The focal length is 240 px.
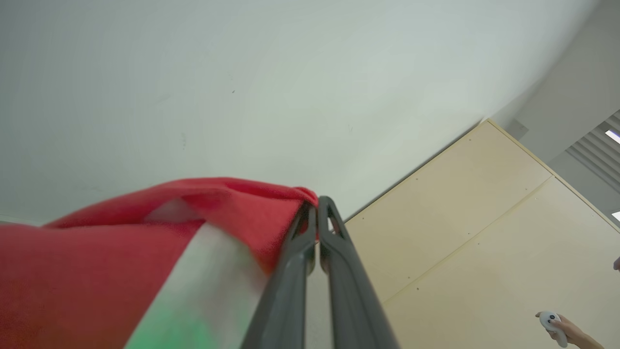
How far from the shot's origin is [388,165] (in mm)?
1408

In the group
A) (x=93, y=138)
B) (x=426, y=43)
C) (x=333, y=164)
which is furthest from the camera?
(x=333, y=164)

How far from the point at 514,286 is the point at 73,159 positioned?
6.384 ft

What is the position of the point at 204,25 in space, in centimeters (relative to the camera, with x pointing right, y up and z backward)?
(-18.8, 28.1, -41.2)

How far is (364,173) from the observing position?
130.0cm

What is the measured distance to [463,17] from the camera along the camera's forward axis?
0.78 m

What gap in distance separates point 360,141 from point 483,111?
129.9 cm

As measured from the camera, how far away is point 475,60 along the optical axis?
3.460 feet

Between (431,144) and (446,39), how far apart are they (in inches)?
33.97

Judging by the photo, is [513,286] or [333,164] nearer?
[333,164]

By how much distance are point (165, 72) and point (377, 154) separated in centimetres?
99.4

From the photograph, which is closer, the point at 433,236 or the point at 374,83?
the point at 374,83

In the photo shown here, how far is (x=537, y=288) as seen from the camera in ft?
4.14

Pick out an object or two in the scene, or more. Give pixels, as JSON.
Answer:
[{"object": "white controller", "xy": [546, 318]}]

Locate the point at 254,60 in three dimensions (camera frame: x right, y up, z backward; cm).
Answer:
(-12.1, 26.9, -51.1)

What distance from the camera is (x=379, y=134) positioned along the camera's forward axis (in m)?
1.07

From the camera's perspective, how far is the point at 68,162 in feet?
1.44

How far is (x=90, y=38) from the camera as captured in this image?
1.103 feet
